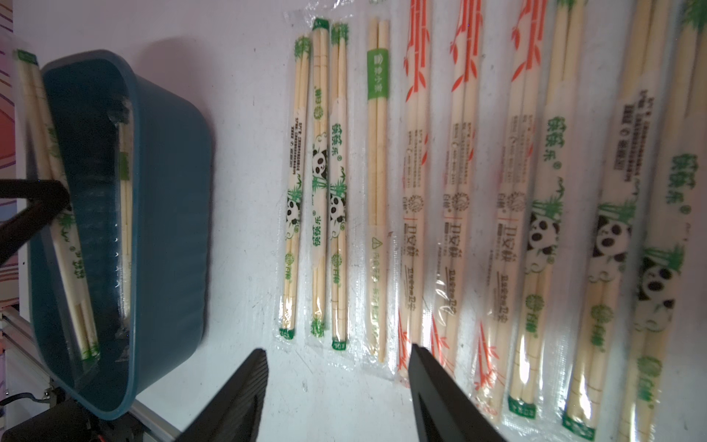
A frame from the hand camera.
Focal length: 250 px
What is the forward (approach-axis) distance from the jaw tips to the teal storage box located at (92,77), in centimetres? 15.3 cm
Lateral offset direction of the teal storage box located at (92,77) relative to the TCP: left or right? Left
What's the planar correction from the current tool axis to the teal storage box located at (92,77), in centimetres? Left: 19.7 cm, up: 9.5 cm
